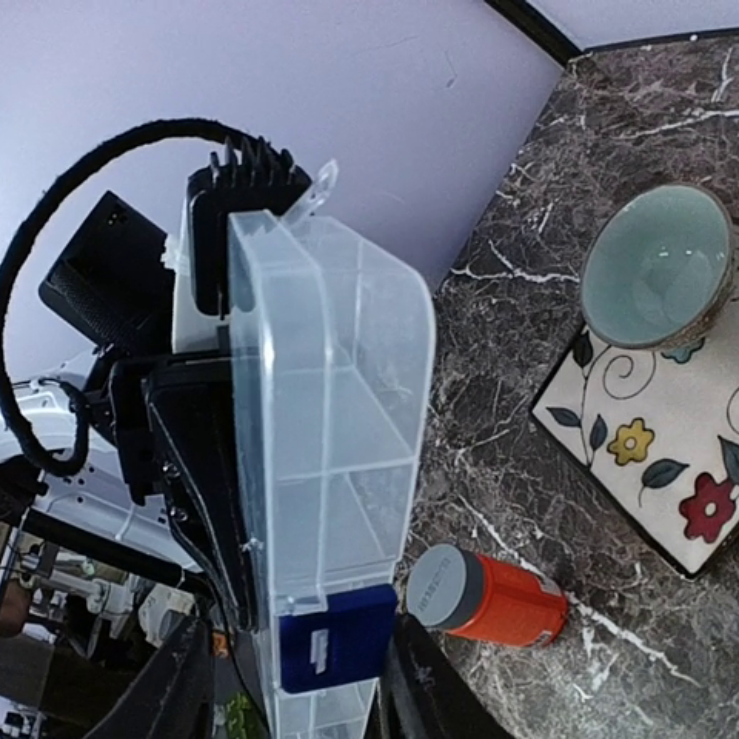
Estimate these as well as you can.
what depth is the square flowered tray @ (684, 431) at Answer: around 267 mm
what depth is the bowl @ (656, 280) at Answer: around 297 mm
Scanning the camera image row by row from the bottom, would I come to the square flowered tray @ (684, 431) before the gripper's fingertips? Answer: no
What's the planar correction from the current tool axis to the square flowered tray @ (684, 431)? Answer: right 243 mm, down 62 mm
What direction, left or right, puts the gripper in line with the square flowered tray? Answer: right
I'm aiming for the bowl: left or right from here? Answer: right
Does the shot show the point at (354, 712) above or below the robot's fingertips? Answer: below
